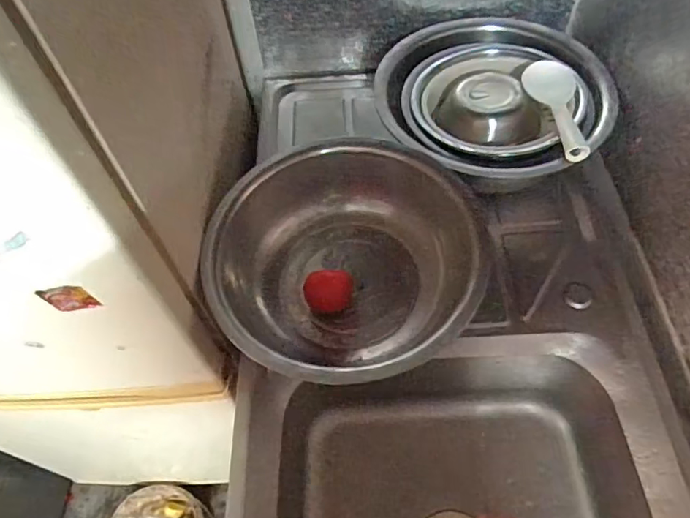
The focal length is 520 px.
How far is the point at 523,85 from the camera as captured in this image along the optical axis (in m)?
0.766

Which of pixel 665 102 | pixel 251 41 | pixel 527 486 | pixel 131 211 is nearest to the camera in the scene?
pixel 131 211

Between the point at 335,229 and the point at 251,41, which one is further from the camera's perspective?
the point at 251,41

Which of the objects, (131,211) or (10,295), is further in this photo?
(10,295)

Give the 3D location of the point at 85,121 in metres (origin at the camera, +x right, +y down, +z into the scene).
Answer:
(-0.191, -0.101, 0.382)

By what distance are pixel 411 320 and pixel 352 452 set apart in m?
0.223

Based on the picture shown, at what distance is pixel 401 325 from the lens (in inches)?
27.00

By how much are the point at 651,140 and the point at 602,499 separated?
0.467m

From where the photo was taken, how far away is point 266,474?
0.598m

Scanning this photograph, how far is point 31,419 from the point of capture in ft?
3.667

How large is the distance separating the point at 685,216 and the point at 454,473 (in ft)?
1.484

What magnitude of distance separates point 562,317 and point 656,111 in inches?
11.39

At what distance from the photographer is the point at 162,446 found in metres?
1.365

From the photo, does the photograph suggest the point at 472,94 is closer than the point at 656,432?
No

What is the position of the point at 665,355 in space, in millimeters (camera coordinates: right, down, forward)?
(404, 121, 655)

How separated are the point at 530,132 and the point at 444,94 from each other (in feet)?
0.463

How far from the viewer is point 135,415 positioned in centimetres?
131.6

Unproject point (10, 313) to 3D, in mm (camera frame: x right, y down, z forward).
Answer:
(-416, 68, 647)

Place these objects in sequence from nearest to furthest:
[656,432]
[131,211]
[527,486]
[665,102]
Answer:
1. [131,211]
2. [656,432]
3. [665,102]
4. [527,486]

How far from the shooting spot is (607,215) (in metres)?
0.756

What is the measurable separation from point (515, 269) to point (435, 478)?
0.319m

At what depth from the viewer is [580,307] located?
0.679 metres

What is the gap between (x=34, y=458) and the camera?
1157 millimetres
